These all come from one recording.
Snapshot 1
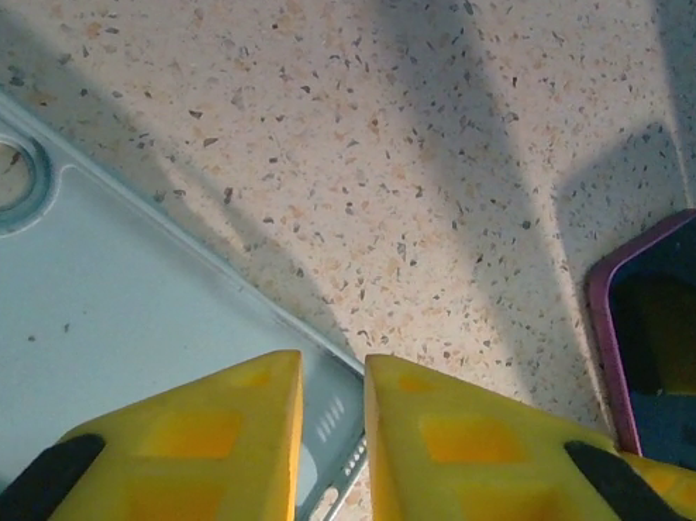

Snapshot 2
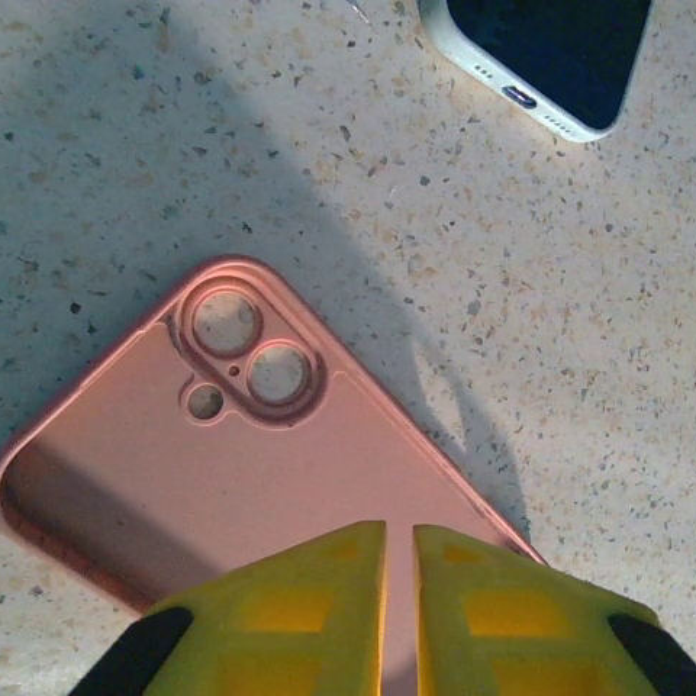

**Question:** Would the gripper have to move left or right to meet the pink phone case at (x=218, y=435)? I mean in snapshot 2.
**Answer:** left

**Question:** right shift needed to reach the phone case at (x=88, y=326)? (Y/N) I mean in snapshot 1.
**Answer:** N

